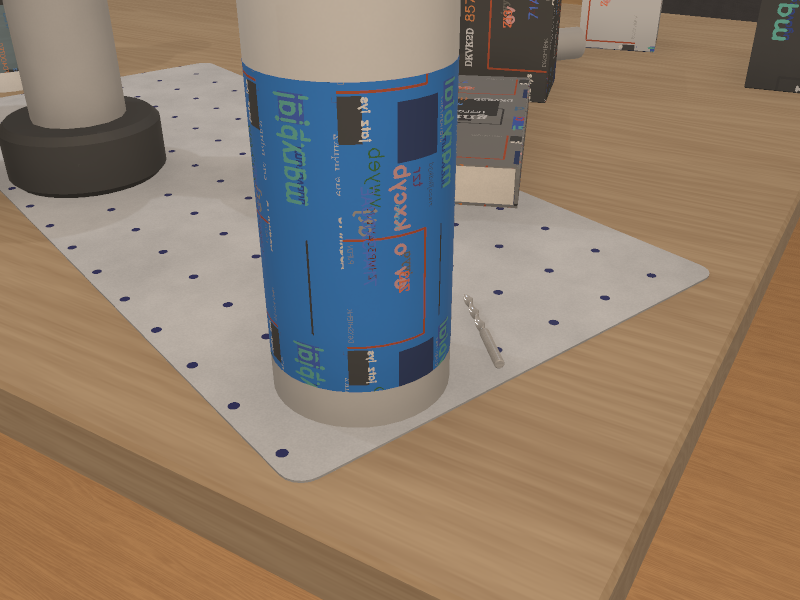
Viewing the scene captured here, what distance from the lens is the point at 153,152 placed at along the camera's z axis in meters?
0.476

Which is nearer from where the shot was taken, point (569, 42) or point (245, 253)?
point (245, 253)

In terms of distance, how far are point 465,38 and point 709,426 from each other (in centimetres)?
123.1

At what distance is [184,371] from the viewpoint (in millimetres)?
312

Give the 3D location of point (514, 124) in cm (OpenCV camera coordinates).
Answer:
(6.9, -10.5, 49.4)

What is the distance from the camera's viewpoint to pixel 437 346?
0.283m

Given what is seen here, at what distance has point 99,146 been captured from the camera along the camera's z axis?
0.446 meters

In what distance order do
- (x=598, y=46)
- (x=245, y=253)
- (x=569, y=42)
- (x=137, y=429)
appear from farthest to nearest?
(x=598, y=46), (x=569, y=42), (x=245, y=253), (x=137, y=429)

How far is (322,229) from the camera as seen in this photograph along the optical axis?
9.69 inches

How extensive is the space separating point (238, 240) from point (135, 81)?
32.7 centimetres

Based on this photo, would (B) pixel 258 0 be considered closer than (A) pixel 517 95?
Yes

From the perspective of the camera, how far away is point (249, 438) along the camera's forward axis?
0.278 meters

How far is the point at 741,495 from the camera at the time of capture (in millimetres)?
1445

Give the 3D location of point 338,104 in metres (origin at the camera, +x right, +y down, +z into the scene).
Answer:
(-0.017, -0.054, 0.226)

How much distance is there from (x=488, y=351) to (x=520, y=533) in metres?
0.091

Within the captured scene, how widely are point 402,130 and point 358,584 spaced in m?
0.132

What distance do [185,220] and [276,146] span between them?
0.678 ft

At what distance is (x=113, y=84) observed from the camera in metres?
0.462

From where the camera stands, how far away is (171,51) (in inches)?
30.04

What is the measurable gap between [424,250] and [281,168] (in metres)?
0.051

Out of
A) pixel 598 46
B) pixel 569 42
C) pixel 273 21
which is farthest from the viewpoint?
pixel 598 46

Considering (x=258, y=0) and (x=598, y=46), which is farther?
(x=598, y=46)

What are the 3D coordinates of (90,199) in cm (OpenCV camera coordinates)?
(-17.2, -5.6, 45.7)
